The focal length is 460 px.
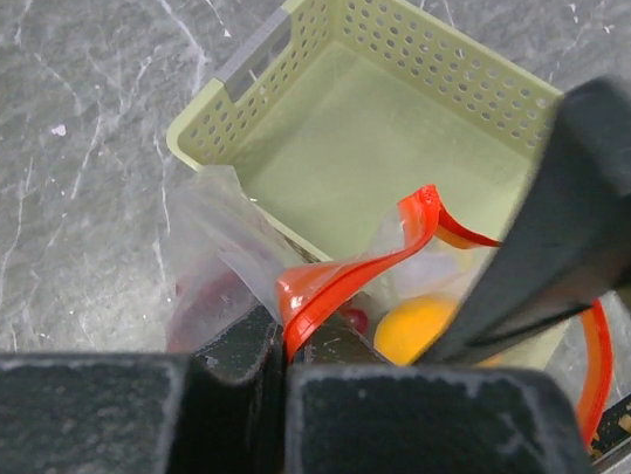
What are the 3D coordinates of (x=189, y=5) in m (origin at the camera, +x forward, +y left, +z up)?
(0.450, 0.126, 0.232)

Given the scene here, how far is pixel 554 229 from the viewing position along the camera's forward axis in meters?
0.094

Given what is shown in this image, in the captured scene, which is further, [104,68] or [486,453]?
[104,68]

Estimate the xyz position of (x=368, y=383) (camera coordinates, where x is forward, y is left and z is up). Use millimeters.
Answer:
(34, -4, -11)

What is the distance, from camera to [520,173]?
15.86 inches

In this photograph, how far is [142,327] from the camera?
14.44 inches

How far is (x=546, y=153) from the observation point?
0.088 metres

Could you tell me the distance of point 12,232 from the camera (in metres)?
0.386

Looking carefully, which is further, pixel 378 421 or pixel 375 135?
pixel 375 135

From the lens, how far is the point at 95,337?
0.364 m

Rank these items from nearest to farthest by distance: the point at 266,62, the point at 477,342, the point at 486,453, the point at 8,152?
the point at 486,453 → the point at 477,342 → the point at 266,62 → the point at 8,152

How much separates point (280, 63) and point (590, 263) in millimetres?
337

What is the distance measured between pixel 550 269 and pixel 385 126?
33.3cm

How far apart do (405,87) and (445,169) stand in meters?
0.089

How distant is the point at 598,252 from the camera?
3.48 inches

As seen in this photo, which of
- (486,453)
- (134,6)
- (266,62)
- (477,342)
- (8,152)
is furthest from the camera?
(134,6)

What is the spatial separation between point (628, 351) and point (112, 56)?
0.523 meters

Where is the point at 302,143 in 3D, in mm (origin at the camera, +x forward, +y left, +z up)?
(409, 11, 84)

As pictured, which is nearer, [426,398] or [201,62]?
[426,398]

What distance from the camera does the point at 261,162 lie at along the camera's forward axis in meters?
0.404

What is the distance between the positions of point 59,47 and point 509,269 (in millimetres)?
478

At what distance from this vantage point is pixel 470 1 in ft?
1.495
